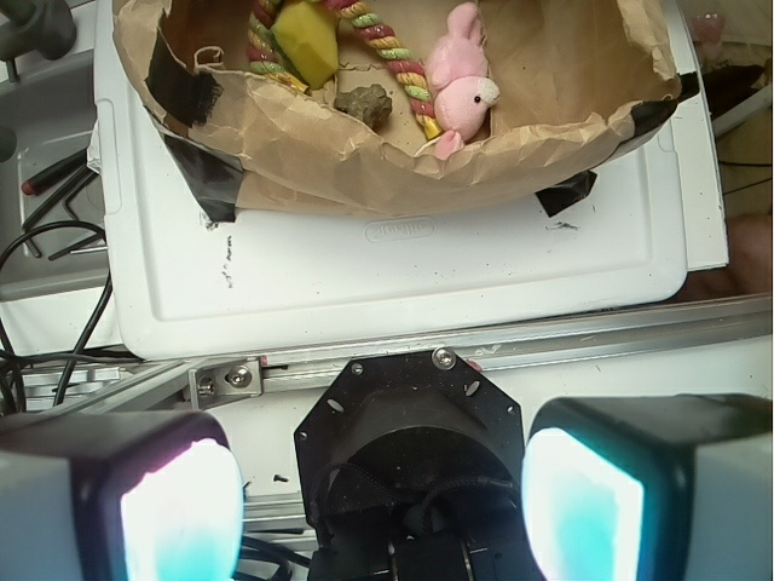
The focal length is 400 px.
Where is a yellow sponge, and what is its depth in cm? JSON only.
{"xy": [305, 40], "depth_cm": 24.5}
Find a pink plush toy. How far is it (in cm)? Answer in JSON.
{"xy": [462, 75], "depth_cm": 25.0}
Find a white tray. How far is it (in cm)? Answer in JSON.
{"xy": [399, 268], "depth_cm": 28.9}
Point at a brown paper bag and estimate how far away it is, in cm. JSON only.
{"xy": [364, 159], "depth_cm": 15.3}
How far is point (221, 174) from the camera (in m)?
0.215
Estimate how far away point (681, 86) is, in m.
0.148
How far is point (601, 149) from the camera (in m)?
0.162
